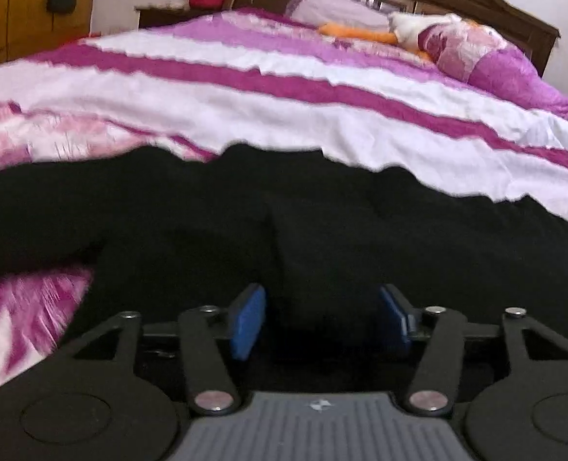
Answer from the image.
1. From where this photo was taken, how far away is the surface at (62, 209)? Roughly is fine.
approximately 20 cm
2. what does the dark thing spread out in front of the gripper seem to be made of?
soft black fabric
3. Range to the spot @ (357, 32)? Roughly is fine.
approximately 135 cm
4. Depth to the surface at (62, 59), please. Roughly is fine.
approximately 57 cm
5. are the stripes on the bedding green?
no, the stripes on the bedding are purple and magenta.
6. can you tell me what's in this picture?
a black garment or cloth is spread over a bed with striped and floral bedding, with dark gripper parts along the bottom and pillows at the back.
7. I want to know how far the surface at (102, 169) is from the camera. Roughly is fine.
approximately 25 cm
